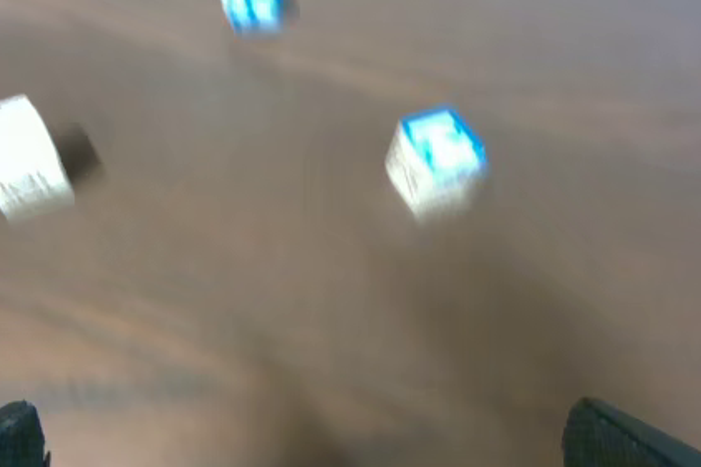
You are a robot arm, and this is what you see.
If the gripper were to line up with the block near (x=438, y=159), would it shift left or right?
Right!

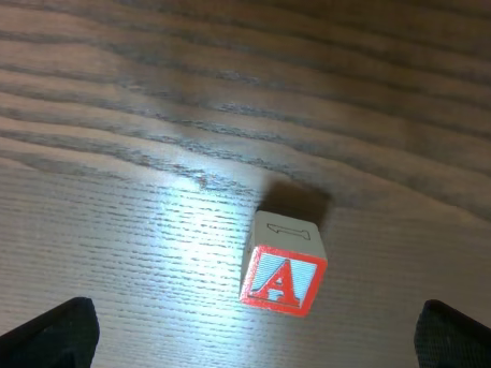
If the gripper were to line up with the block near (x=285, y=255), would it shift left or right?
Right!

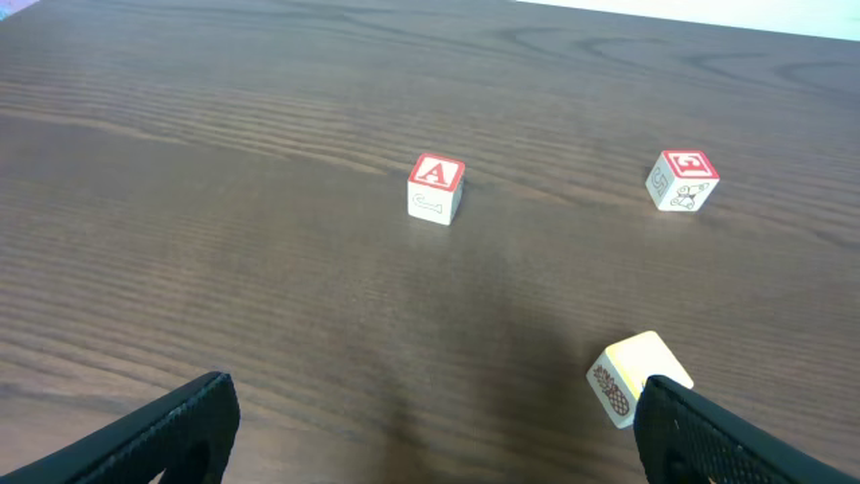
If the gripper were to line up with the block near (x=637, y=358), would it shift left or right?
Right!

